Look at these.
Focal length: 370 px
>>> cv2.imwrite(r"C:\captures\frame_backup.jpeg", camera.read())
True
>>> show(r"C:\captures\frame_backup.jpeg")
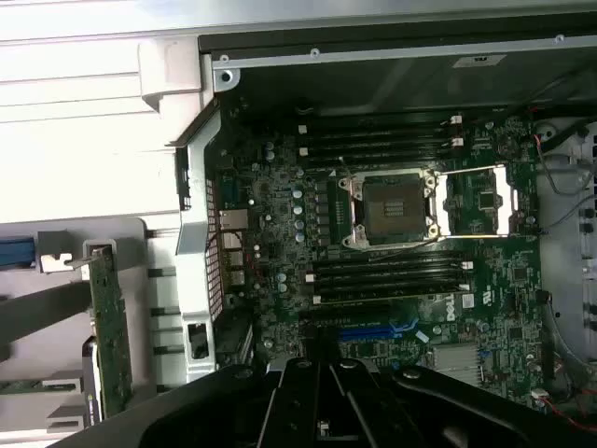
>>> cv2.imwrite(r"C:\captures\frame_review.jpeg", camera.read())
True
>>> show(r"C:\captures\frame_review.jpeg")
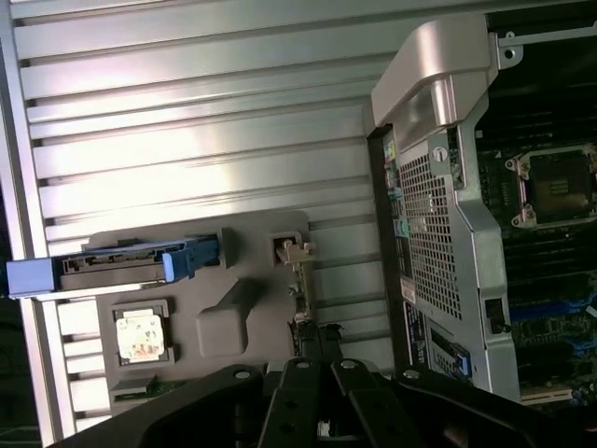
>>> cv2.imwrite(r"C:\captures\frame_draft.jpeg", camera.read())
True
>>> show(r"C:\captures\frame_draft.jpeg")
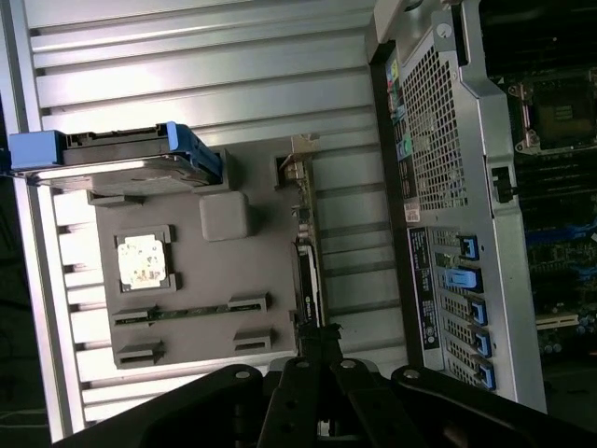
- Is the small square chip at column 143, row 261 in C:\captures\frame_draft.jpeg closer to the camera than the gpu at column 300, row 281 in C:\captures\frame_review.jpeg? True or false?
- false
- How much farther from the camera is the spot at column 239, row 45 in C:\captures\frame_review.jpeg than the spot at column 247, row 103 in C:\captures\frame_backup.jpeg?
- 68 millimetres
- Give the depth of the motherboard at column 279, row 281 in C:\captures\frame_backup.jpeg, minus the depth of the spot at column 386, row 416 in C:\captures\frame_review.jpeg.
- 269 millimetres
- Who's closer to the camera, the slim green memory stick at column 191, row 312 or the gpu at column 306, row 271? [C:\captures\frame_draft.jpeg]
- the gpu
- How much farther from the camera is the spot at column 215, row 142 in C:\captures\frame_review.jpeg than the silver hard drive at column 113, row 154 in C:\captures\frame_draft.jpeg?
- 154 millimetres
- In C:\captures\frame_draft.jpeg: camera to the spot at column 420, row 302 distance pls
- approximately 354 millimetres
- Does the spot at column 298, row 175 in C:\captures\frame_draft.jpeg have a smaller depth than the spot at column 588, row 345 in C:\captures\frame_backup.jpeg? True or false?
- true
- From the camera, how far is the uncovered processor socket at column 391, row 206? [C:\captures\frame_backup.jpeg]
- approximately 350 millimetres
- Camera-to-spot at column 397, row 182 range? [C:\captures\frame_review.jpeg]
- approximately 323 millimetres
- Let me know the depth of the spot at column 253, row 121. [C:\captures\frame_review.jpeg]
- approximately 367 millimetres
